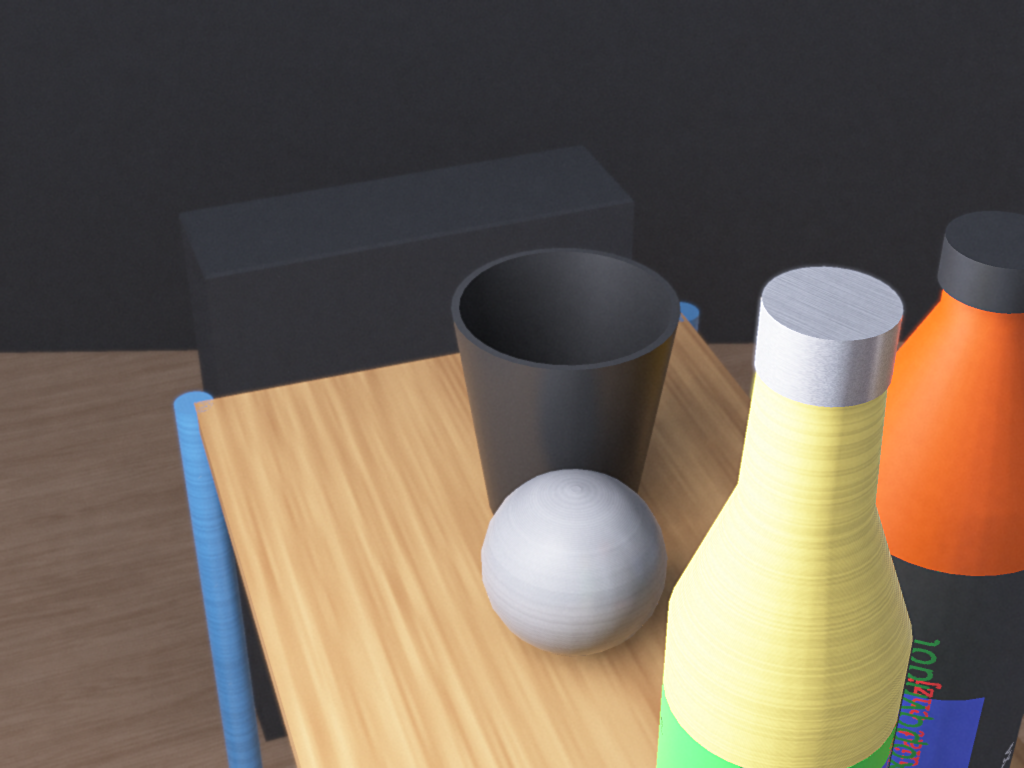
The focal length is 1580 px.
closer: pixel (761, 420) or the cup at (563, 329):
Pixel (761, 420).
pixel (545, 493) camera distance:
55.0 centimetres.
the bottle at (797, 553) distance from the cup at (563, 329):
29.8 centimetres.
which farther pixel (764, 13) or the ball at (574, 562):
Pixel (764, 13).
